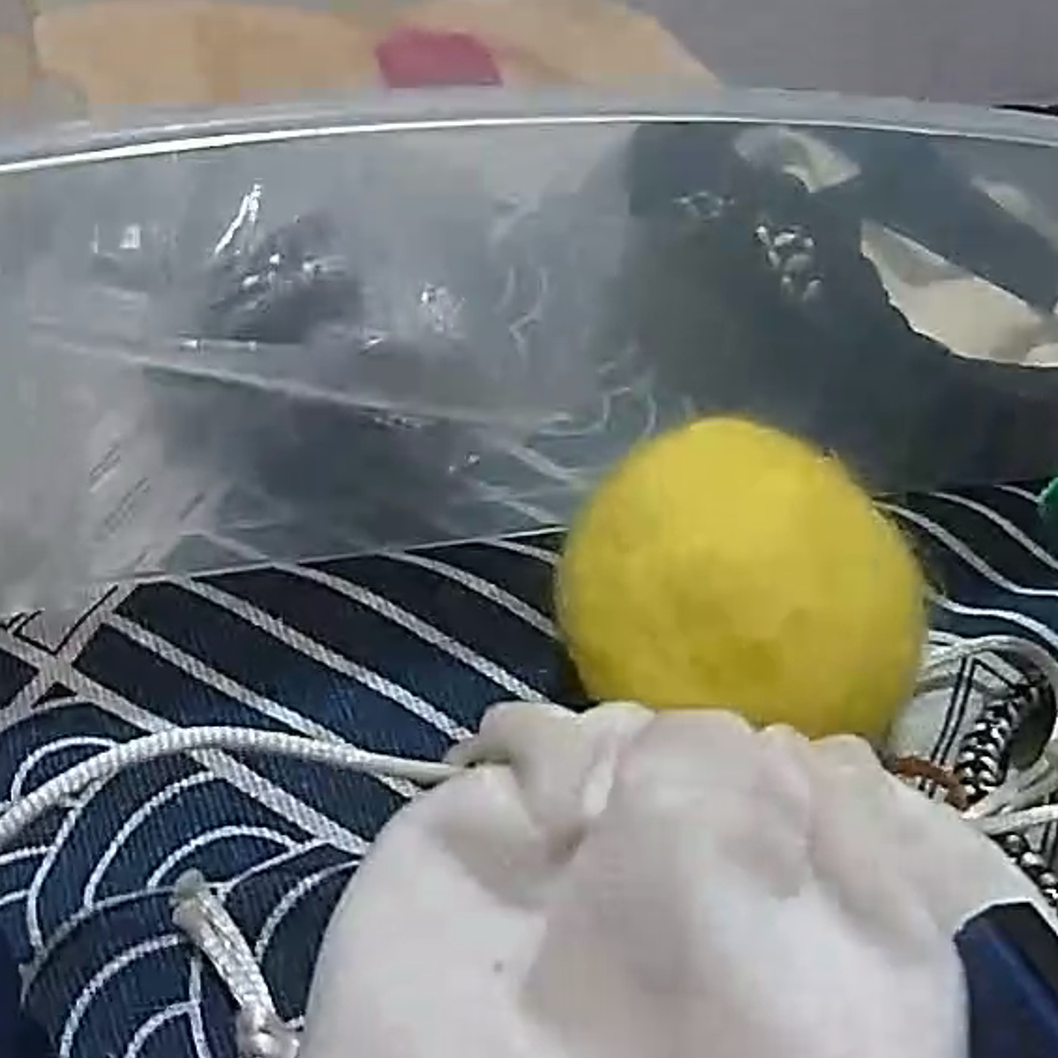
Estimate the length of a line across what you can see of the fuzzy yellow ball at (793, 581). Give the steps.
Actual size ~ 4.4 cm
Opposite edges: (564, 541), (927, 605)
Size in pixels = sqrt((927 - 564)**2 + (605 - 541)**2) = 369 px
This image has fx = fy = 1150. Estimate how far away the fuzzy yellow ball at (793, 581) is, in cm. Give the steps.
Distance from the camera = focal length * actual size / size in pixels = 1150 * 4.4 / 369 = 13.7 cm
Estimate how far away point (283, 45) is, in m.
0.245
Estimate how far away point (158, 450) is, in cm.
14.0
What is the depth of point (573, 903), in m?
0.101
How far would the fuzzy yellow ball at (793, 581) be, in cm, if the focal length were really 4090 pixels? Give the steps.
Distance from the camera = focal length * actual size / size in pixels = 4090 * 4.4 / 369 = 48.8 cm
